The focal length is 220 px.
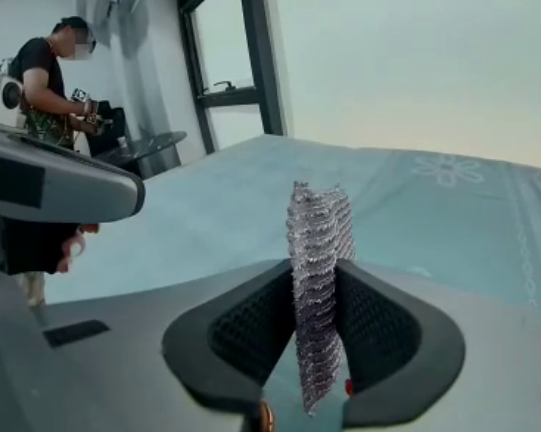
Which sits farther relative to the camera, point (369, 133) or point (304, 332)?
point (369, 133)

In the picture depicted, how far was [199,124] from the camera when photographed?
184.4cm

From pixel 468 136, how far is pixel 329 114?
612 millimetres

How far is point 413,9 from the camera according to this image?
42.8 centimetres

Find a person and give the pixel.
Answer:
(46, 93)

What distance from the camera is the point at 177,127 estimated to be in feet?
5.73

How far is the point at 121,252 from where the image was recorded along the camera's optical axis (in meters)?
0.37

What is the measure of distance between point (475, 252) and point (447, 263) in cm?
4.2

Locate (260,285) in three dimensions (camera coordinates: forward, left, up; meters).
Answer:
(0.087, 0.004, -0.026)

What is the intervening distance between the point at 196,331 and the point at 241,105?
1524mm

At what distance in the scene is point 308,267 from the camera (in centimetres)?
8.6

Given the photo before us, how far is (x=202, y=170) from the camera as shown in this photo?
2.110 feet

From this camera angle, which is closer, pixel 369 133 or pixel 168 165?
pixel 369 133

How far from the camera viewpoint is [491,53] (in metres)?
0.34

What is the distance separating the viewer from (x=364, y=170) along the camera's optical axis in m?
0.44

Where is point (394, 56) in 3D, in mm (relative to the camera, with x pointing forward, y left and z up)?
(579, -439, 557)

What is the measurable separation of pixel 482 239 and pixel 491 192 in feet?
0.44

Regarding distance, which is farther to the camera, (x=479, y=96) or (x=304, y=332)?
(x=479, y=96)
